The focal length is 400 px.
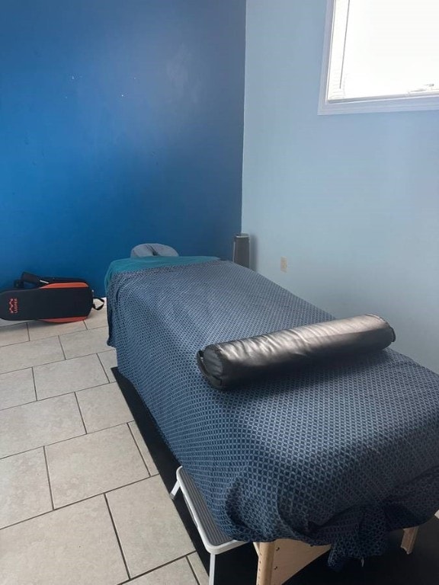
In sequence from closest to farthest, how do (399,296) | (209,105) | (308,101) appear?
(399,296) < (308,101) < (209,105)

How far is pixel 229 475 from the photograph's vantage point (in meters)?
0.98

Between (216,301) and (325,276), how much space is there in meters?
1.09

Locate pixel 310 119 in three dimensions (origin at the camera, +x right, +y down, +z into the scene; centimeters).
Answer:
(55, -105, 240)

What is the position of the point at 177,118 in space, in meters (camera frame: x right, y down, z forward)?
(-0.31, -1.26, 2.87)

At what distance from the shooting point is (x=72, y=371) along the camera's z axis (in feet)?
7.17

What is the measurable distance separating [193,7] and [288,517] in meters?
3.03

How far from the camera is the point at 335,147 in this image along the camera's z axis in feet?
7.38

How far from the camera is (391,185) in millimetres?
1953

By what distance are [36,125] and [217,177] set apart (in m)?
1.31

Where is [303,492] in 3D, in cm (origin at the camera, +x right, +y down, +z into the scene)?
(18, 43, 85)

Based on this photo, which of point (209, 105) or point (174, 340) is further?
point (209, 105)

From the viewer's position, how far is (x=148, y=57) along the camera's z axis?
266 cm

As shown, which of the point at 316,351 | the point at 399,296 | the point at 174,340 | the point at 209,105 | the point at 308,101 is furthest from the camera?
the point at 209,105

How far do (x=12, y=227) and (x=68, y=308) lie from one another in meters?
0.64

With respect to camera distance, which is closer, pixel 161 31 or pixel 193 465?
pixel 193 465

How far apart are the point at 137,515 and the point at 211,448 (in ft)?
1.69

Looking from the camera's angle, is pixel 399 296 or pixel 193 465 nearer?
pixel 193 465

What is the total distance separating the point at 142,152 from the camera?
2.83 metres

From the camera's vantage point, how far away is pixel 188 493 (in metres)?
1.27

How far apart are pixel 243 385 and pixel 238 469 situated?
211mm

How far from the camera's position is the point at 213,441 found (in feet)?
3.50

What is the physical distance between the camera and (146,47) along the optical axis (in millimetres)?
2633
